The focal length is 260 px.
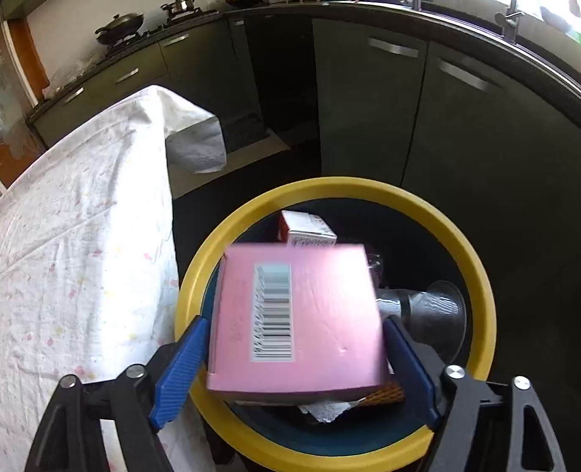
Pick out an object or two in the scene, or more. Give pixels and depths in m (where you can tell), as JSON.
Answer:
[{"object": "red-and-white carton", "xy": [306, 227], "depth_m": 0.188}, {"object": "pink box", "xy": [298, 313], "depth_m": 0.097}, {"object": "yellow-rimmed trash bin", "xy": [340, 187], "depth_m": 0.223}, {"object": "clear plastic cup", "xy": [432, 309]}]

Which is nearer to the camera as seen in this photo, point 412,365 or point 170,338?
point 412,365

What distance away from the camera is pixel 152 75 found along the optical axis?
108.2cm

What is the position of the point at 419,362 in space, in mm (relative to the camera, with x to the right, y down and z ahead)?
(45, 43, 73)

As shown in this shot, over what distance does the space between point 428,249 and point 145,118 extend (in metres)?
0.354

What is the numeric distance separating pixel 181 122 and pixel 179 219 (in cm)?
83.8

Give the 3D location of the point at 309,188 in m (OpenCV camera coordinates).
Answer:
(0.016, -0.042, 0.225)

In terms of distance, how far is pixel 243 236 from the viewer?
21.9 cm

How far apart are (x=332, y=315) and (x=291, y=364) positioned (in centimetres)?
2.5

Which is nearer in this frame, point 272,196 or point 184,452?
point 184,452

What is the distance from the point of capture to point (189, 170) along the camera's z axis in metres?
0.469

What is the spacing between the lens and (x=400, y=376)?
80 millimetres

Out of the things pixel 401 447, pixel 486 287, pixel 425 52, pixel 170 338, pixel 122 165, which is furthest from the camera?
pixel 425 52

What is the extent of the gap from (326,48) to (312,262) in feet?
2.348

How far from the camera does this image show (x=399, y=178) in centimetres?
60.4

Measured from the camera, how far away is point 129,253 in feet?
0.524

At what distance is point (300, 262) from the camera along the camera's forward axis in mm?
110

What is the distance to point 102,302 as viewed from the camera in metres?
0.129
